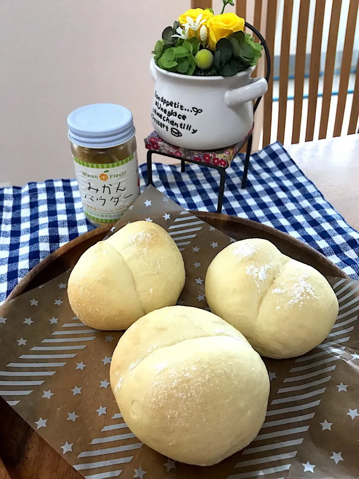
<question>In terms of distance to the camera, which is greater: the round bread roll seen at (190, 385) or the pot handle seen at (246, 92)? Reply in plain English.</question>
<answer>Between the round bread roll seen at (190, 385) and the pot handle seen at (246, 92), the greater distance from the camera belongs to the pot handle.</answer>
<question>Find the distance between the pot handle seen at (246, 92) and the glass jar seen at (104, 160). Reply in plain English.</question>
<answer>The Euclidean distance from the pot handle seen at (246, 92) to the glass jar seen at (104, 160) measures 0.117 m.</answer>
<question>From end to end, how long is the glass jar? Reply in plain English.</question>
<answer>The actual length of the glass jar is close to 0.091 m.</answer>
